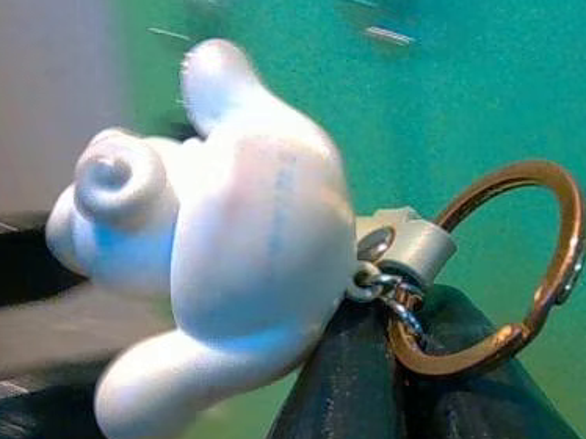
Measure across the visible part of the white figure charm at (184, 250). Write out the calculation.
Physical size ≈ 3.8 cm
Opposite edges: (89, 144), (291, 368)
Size in the image = √((291 − 89)² + (368 − 144)²) = 302 px
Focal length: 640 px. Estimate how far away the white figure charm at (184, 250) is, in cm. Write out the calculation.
Distance from the camera = focal length × physical size ÷ size in the image = 640 × 3.8 ÷ 302 = 8.1 cm
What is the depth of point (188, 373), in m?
0.076
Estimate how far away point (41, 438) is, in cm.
11.8
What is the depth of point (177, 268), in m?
0.079
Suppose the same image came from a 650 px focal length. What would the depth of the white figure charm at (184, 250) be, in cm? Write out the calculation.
Distance from the camera = focal length × physical size ÷ size in the image = 650 × 3.8 ÷ 302 = 8.2 cm
